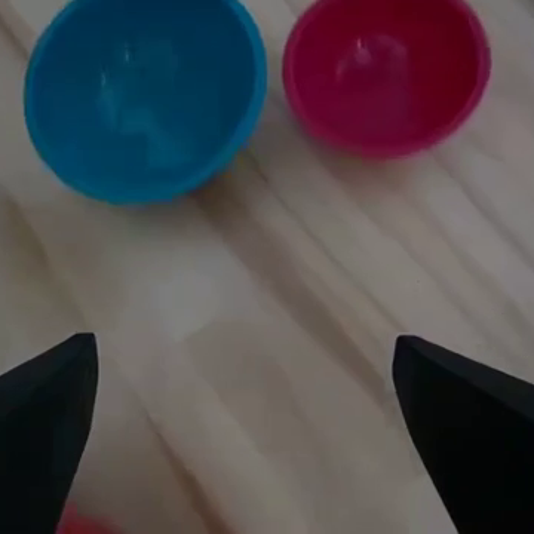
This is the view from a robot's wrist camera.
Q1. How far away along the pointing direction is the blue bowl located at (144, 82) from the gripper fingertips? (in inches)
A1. 11.0 in

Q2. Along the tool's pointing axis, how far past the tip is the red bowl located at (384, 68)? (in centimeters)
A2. 24.4 cm

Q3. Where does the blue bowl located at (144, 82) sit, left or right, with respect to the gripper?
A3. left

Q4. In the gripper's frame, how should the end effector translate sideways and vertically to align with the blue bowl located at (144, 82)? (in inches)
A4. 2.0 in to the left, 2.4 in up

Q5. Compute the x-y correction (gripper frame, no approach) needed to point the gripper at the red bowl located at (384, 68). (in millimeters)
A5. 109 mm to the right, 68 mm up

